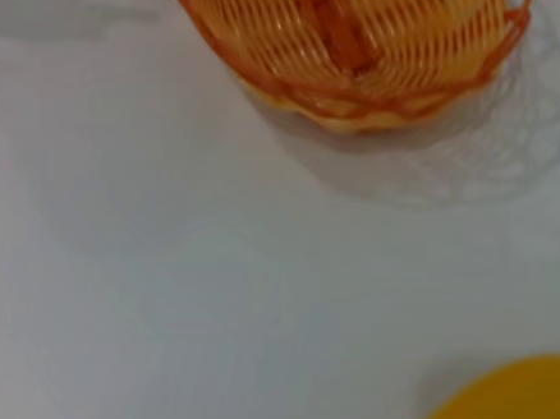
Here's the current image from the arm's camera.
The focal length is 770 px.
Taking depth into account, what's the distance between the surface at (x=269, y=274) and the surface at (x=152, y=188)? 5.8 cm
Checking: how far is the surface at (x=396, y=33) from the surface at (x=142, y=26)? 10.9 cm
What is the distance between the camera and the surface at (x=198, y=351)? 25.1 cm
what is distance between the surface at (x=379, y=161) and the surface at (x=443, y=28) 5.7 cm
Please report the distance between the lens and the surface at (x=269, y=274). 26.5 cm
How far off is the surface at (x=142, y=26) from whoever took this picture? 33.5 cm
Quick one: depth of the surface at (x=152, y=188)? 28.8 cm
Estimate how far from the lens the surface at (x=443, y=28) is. 29.7 cm
